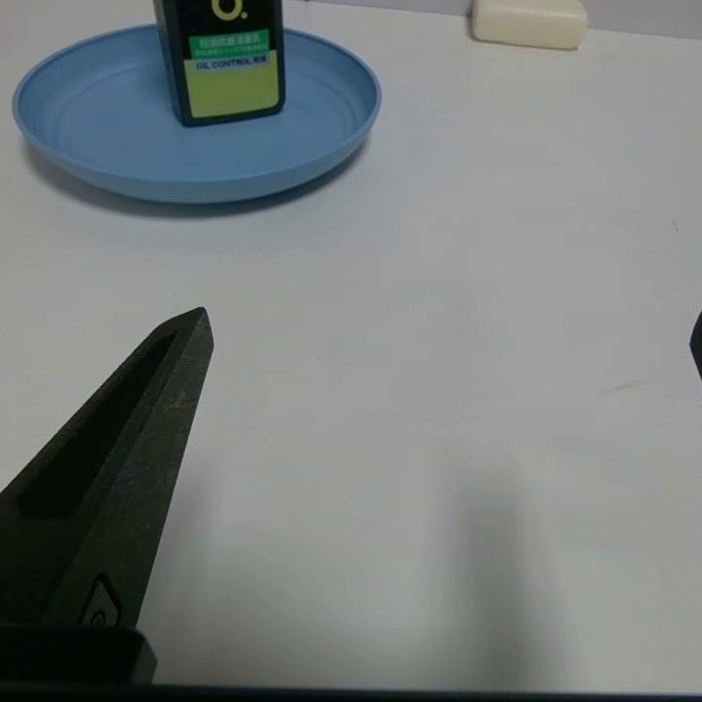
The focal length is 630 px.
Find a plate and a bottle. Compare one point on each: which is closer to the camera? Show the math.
Plate: at (93, 108), depth ≈ 37.6 cm
Bottle: at (218, 32), depth ≈ 33.6 cm
Depths: 33.6 < 37.6
Answer: bottle
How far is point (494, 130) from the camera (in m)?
0.41
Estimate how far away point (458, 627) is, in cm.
18.9
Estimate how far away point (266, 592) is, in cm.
19.2
